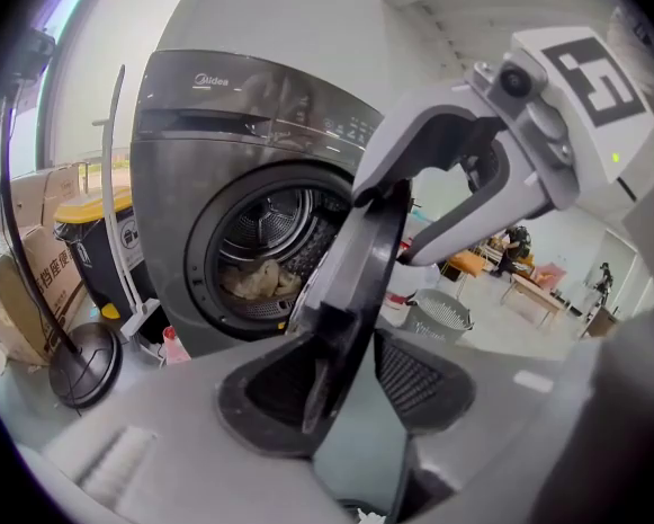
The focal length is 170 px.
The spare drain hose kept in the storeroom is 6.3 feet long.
- Tell me how far into the scene the spot at (x=455, y=276) sits, measured from the camera. [inches] Round it.
- 83 inches
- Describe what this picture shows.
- A wide-angle view shows a gripper at the open door of a dark grey front-loading washing machine with pale cloth inside, with bins, boxes and a cluttered room around it.
- Check if the open drum at pixel (x=258, y=273) is closer to camera than the spot at (x=189, y=171). Write 1 for yes and 0 for no.
- 0
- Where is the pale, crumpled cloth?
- It is inside the drum of the washing machine.
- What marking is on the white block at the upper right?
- It has a black square with a blocky white shape inside it.
- Check which of the spot at (x=251, y=231) and the spot at (x=390, y=216) is farther from the camera.
- The spot at (x=251, y=231)
- Please report the distance between the lens and the spot at (x=212, y=319). [inches] Round it.
- 13 inches
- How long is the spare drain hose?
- The spare drain hose is 6.3 feet long.
